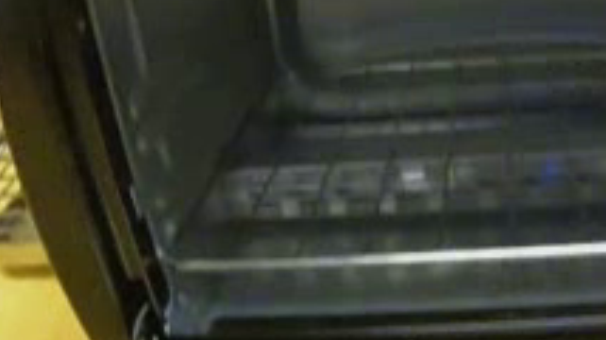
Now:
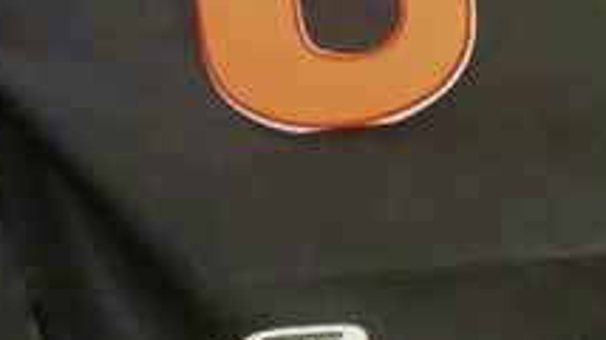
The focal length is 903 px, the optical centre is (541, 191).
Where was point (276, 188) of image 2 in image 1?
out of view
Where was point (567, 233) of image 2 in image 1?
out of view
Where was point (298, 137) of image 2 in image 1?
out of view
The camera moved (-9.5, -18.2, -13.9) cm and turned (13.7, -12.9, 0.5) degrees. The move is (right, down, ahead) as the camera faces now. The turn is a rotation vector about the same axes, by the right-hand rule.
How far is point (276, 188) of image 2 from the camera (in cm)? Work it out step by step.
Same point in image 1: out of view, so can't triangulate
Depth by eye ≈ 78.3 cm
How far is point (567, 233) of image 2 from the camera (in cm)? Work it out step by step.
Same point in image 1: out of view, so can't triangulate
Depth by eye ≈ 77.4 cm
